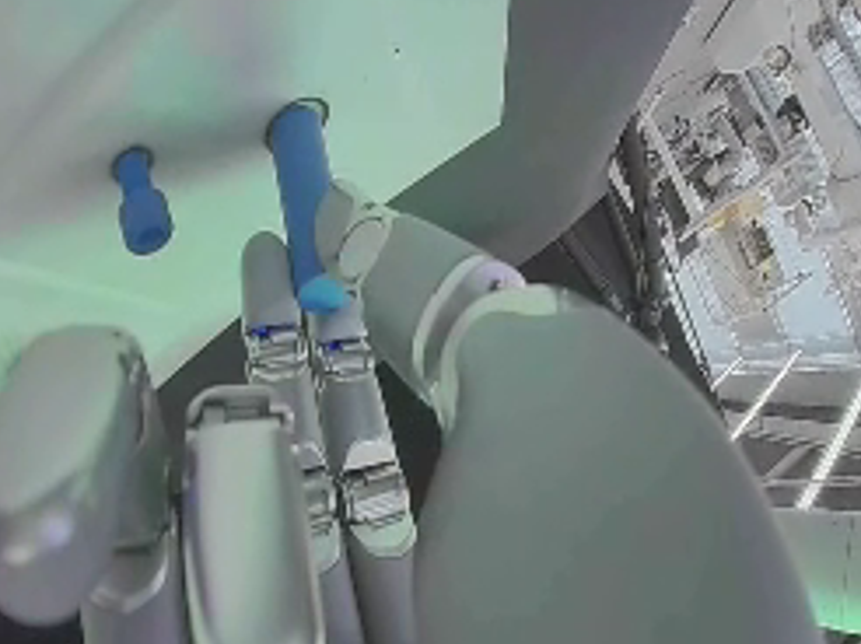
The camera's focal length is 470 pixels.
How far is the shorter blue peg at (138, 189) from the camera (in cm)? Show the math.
Physical size ≈ 2.3 cm
Edges: (131, 150), (151, 253)
Size in pixels = sqrt((151 - 131)^2 + (253 - 150)^2) = 105 px
Depth = focal length * physical size / size in pixels = 470 * 2.3 / 105 = 10.3 cm
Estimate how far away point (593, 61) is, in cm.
23.1
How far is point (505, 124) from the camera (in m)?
0.243
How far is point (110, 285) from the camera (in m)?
0.138
